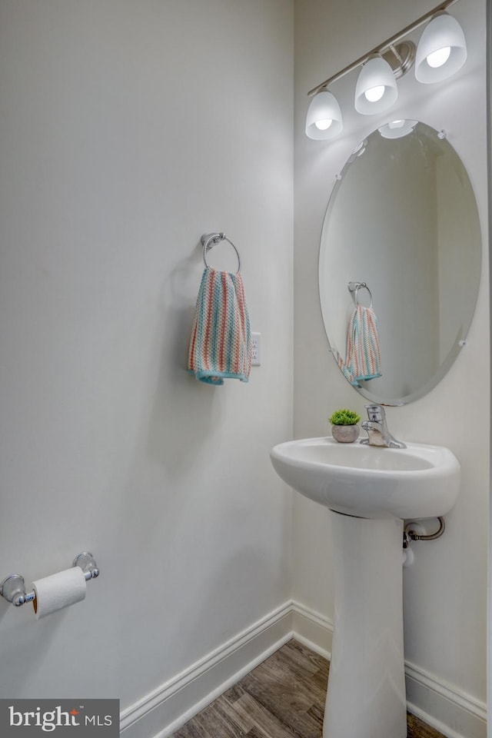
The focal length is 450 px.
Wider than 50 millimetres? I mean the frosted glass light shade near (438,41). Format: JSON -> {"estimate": true}
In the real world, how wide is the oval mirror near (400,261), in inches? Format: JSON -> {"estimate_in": 17.5}
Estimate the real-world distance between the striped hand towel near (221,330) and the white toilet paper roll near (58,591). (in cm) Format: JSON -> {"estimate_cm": 66.4}
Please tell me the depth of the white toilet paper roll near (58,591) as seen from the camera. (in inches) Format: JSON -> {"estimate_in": 34.1}
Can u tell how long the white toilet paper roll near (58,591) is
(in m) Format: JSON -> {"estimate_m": 0.112}
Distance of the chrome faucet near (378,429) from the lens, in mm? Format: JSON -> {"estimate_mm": 1163}
